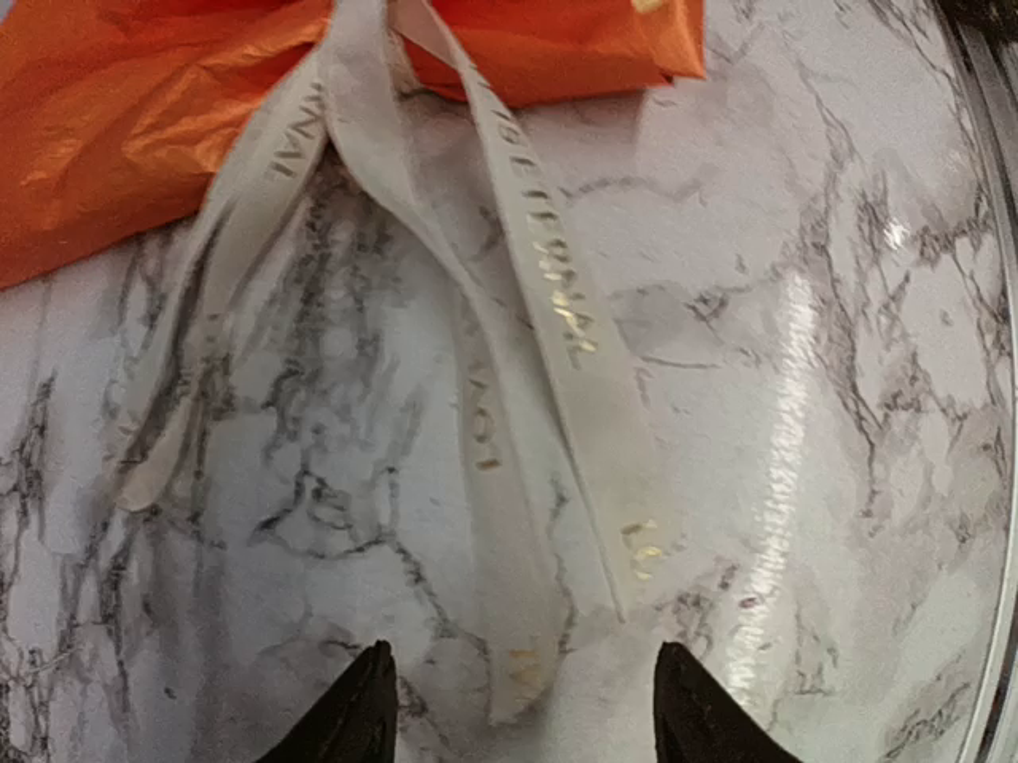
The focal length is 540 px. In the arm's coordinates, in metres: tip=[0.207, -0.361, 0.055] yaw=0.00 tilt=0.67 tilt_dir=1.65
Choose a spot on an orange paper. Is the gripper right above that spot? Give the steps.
Orange paper: at (129, 96)
Going straight down, the gripper lands at: (535, 622)
Offset right in the picture: about -0.169 m
Offset up in the picture: about 0.194 m
Picture right, in the arm's axes = (cos(yaw), sin(yaw)) = (cos(0.00), sin(0.00)) = (1.000, 0.000)
Picture up, in the arm's axes = (-sin(yaw), cos(yaw)) = (0.000, 1.000)
Move = offset right * picture right + offset up * picture up = -0.169 * (1.000, 0.000) + 0.194 * (0.000, 1.000) = (-0.169, 0.194) m
Target = tip + move = (0.207, -0.361) + (-0.169, 0.194) = (0.038, -0.167) m
Length of the move = sqrt((-0.169)^2 + 0.194^2) = 0.257 m
Lined up (within 0.02 m)? 0.257 >= 0.02, so no
